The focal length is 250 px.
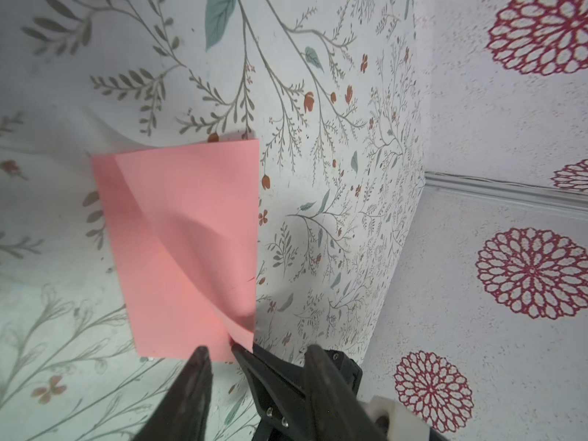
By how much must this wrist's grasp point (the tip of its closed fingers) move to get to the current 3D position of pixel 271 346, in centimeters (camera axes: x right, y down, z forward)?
(-1.2, 7.4, 16.6)

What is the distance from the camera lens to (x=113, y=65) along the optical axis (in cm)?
8.9

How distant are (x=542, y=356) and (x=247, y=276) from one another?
2.602 ft

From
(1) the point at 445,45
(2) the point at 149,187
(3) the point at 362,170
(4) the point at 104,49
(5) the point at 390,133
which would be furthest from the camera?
(1) the point at 445,45

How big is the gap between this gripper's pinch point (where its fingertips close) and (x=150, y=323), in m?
0.08

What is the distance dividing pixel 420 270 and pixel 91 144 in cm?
85.6

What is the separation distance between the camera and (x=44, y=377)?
9.4 centimetres

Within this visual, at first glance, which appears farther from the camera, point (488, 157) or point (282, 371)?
point (488, 157)

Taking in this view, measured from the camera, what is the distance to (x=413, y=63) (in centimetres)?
40.7

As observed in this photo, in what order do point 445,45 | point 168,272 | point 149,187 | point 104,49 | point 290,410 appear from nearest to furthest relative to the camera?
point 104,49 < point 149,187 < point 168,272 < point 290,410 < point 445,45

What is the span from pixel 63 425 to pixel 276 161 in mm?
186

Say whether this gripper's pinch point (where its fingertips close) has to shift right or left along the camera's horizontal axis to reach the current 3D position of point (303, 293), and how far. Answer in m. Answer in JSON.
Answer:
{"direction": "right", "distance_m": 0.022}

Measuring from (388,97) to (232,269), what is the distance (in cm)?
31.0

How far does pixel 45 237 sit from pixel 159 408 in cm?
7.6

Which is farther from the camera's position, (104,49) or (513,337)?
(513,337)

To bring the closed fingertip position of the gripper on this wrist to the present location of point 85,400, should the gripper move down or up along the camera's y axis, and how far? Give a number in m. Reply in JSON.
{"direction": "down", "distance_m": 0.035}

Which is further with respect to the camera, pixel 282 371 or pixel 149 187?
pixel 282 371

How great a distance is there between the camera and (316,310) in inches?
13.35

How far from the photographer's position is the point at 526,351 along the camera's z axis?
26.13 inches

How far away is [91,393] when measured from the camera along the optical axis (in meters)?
0.11

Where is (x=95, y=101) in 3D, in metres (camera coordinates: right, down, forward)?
(-0.078, -0.044, 0.087)

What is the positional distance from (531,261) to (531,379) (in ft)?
0.83

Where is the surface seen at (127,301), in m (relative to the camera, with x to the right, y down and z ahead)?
(-0.086, 0.039, 0.117)

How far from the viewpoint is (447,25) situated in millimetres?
410

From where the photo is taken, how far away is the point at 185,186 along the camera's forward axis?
12.9 cm

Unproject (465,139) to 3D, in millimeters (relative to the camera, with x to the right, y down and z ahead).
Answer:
(394, -177, 634)

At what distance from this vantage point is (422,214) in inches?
32.77
